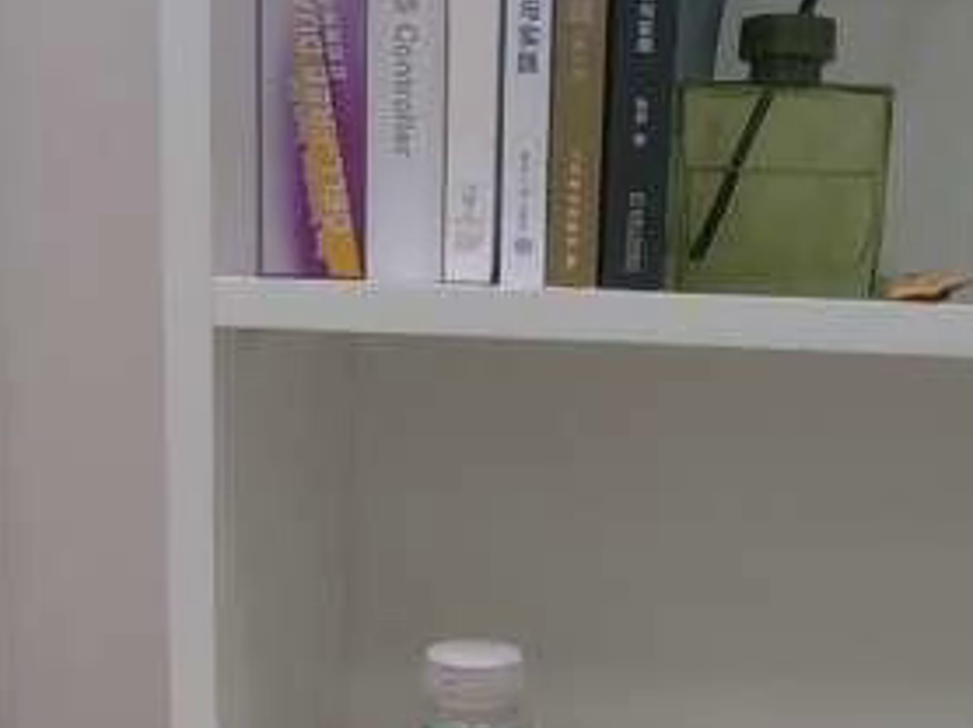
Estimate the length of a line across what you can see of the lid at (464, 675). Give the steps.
Actual span ≈ 3.8 cm
Opposite edges: (425, 675), (523, 675)
Span in pixels = 523 − 425 = 98 px
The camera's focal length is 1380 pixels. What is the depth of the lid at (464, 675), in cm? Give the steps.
Distance = focal length × actual span / span in pixels = 1380 × 3.8 / 98 = 53.5 cm
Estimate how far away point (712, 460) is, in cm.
73.4
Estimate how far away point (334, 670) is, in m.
0.74
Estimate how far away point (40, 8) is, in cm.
72.2
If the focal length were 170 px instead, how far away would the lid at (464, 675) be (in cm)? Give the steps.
Distance = focal length × actual span / span in pixels = 170 × 3.8 / 98 = 6.6 cm
